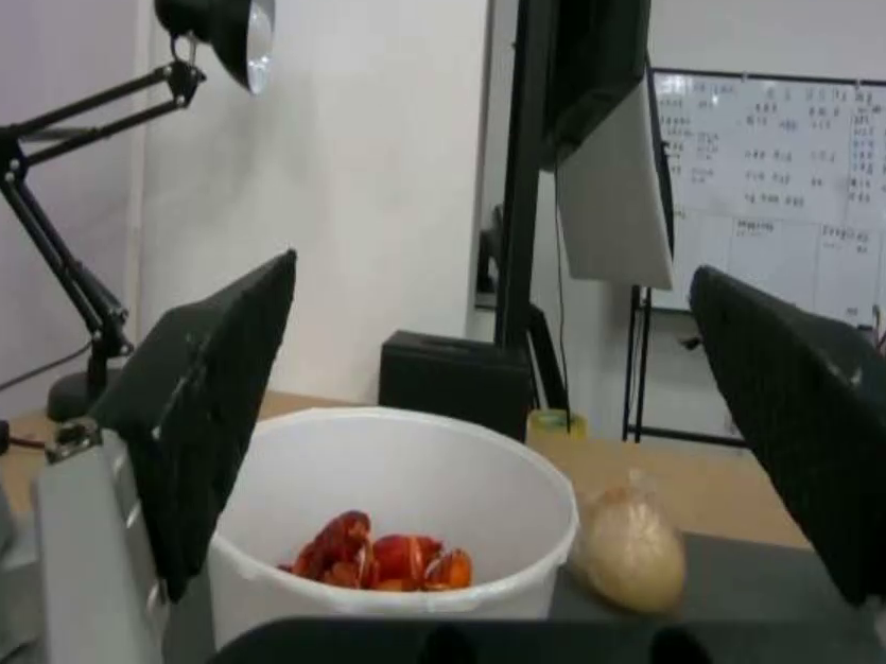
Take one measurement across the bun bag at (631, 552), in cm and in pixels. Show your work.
Actual span ≈ 8.5 cm
Edges: (582, 582), (675, 526)
Span in the image = √((675 − 582)² + (582 − 526)²) = 109 px
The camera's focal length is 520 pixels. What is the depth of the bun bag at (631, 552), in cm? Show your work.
Depth = focal length × actual span / span in the image = 520 × 8.5 / 109 = 40.6 cm
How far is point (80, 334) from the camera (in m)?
0.816
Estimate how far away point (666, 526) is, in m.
0.418
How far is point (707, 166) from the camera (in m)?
2.749
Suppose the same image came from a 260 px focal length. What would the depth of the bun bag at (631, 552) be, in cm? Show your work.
Depth = focal length × actual span / span in the image = 260 × 8.5 / 109 = 20.3 cm
